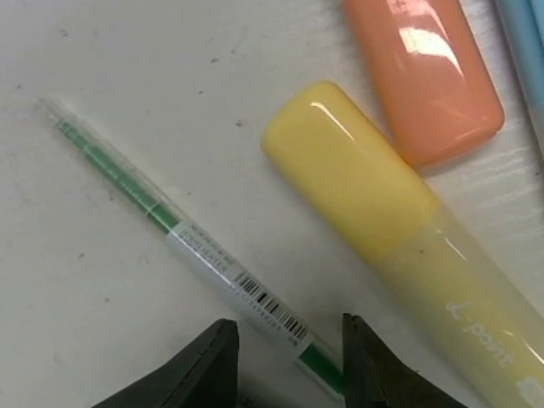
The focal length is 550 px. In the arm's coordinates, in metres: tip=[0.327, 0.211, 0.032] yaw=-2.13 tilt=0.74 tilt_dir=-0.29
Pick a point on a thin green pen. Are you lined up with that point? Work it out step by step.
Thin green pen: at (192, 245)
Going straight down, the gripper lands at: (294, 323)
Offset right in the image ≈ -0.029 m
Offset up in the image ≈ 0.022 m
Image right, in the arm's axes = (cos(yaw), sin(yaw)) = (cos(-2.13), sin(-2.13)) = (-0.531, -0.848)
Image up, in the arm's axes = (-sin(yaw), cos(yaw)) = (0.848, -0.531)
Move = offset right · image right + offset up · image up = -0.029 · (-0.531, -0.848) + 0.022 · (0.848, -0.531) = (0.034, 0.013) m
Target = tip + move = (0.327, 0.211) + (0.034, 0.013) = (0.361, 0.224) m
Length of the move = √(0.034² + 0.013²) = 0.036 m
Lined up (within 0.02 m)? 0.036 ≥ 0.02, so no
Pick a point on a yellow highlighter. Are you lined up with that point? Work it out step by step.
Yellow highlighter: at (329, 149)
Going straight down, the gripper lands at: (294, 323)
Offset right in the image ≈ 0.014 m
Offset up in the image ≈ 0.047 m
Image right, in the arm's axes = (cos(yaw), sin(yaw)) = (cos(-2.13), sin(-2.13)) = (-0.531, -0.848)
Image up, in the arm's axes = (-sin(yaw), cos(yaw)) = (0.848, -0.531)
Move = offset right · image right + offset up · image up = 0.014 · (-0.531, -0.848) + 0.047 · (0.848, -0.531) = (0.032, -0.037) m
Target = tip + move = (0.327, 0.211) + (0.032, -0.037) = (0.359, 0.174) m
Length of the move = √(0.032² + (-0.037)²) = 0.049 m
Lined up (within 0.02 m)? 0.049 ≥ 0.02, so no
